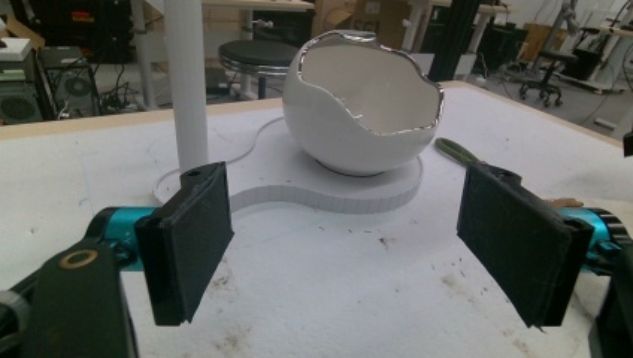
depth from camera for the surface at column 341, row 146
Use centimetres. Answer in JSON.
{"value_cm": 25.0}
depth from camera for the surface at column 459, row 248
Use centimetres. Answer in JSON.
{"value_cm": 24.8}
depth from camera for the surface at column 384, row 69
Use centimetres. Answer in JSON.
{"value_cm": 31.8}
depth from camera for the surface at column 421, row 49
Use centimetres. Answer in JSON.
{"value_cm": 242.4}
